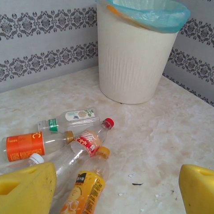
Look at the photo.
The lateral shift required before the jaws line up with the bottles @ (65, 143) is 132 mm to the left.
The bottles @ (65, 143) lies ahead of the gripper tips, along the gripper axis, by 290 mm.
The camera sees the bin @ (130, 67) at a depth of 509 mm.
I need to move sideways to line up with the bin @ (130, 67), and the move is 37 mm to the right.
